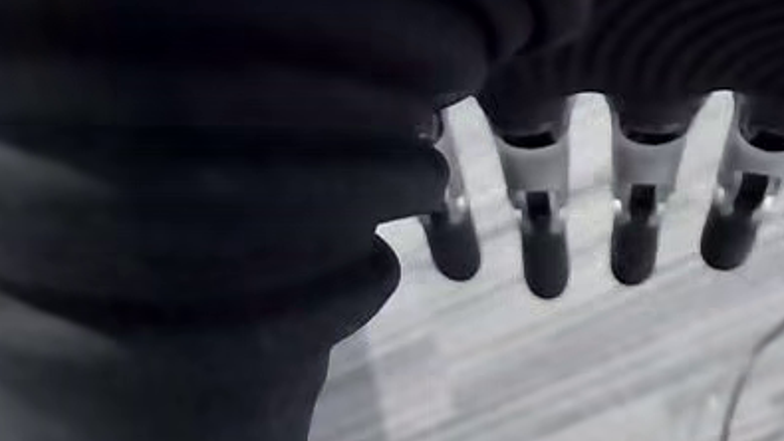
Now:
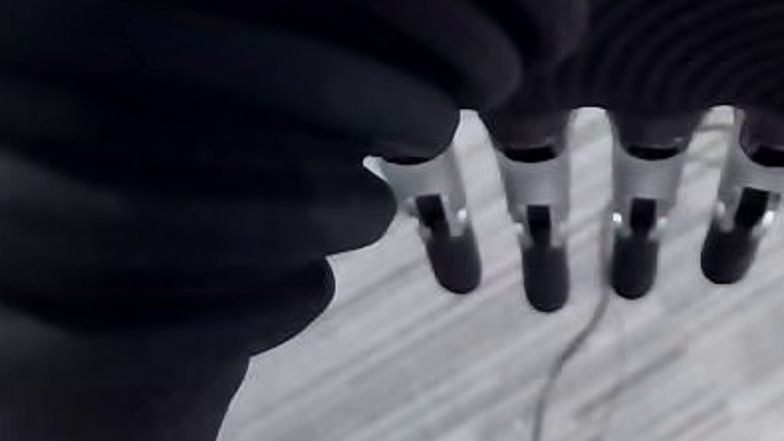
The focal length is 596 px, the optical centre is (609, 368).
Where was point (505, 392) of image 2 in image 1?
[703, 365]
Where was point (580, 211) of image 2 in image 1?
out of view
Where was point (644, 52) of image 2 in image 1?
on the gripper
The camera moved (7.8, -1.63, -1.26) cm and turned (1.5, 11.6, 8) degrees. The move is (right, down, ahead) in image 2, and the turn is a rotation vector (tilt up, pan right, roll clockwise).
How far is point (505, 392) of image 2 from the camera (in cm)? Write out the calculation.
Same point in image 1: (703, 365)
Lens distortion: small
Without the rotation = (703, 365) rotated by (-1.5, -11.6, -8) degrees = (582, 376)
Disparity in x = 582 − 505 = 77 px
Pixels from centre = 582 − 609 = -27 px
Depth = (focal length × move right − pixels from centre × move ahead) / disparity = (596 × 7.8 − (-27) × (-1.26)) / 77 = (4648.8 − 34.02) / 77 = 4614.78 / 77 = 59.9 cm
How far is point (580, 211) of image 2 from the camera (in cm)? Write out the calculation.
Same point in image 1: out of view, so can't triangulate
Depth by eye ≈ 64.3 cm
